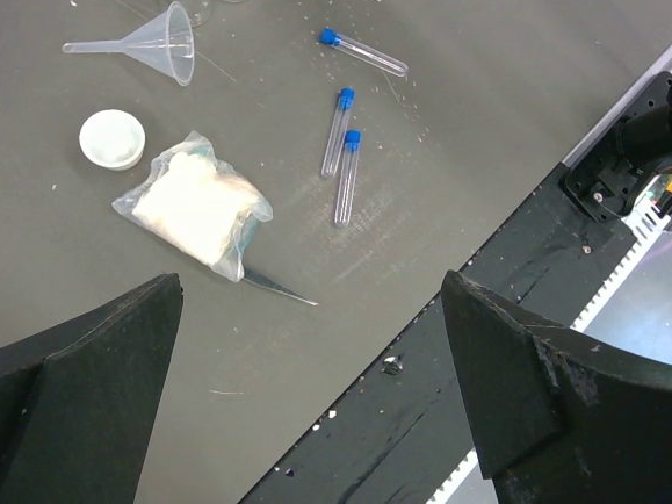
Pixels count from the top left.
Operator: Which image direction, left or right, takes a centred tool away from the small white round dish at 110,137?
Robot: right
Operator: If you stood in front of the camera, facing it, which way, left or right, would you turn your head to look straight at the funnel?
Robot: right
